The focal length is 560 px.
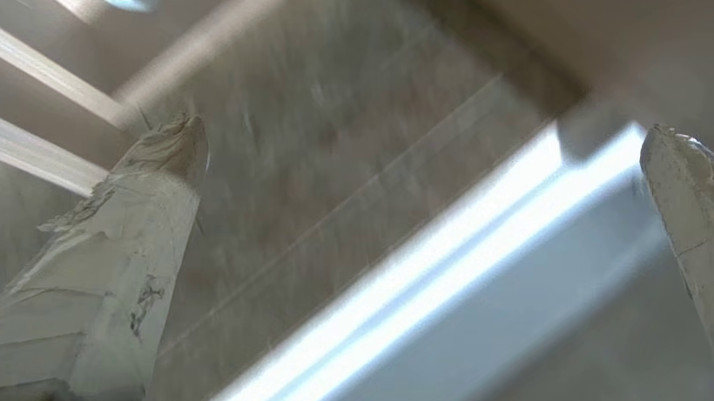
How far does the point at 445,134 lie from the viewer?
0.500 meters

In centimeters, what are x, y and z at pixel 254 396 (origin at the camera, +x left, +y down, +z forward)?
(8.6, 16.5, 48.3)

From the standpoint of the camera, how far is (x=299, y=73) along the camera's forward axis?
1.902 feet

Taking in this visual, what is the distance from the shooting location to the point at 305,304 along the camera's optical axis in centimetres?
48.6

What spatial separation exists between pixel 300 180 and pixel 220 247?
0.098m

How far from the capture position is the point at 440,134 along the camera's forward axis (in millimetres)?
502

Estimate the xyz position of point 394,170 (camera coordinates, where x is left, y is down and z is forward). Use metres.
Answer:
(-0.034, -0.028, 0.506)

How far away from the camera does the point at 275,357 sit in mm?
480

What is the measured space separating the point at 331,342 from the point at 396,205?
0.422 feet

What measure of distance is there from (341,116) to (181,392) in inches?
11.29

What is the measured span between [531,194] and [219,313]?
0.965 feet

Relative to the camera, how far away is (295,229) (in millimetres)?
517

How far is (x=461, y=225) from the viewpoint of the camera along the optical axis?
1.535ft

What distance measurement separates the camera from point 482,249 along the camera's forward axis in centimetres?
47.2

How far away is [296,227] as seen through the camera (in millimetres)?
517

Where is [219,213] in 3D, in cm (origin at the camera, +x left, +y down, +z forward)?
(13.3, 1.2, 55.3)

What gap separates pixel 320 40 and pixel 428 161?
0.189 meters

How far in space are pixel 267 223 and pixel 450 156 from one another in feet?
0.591
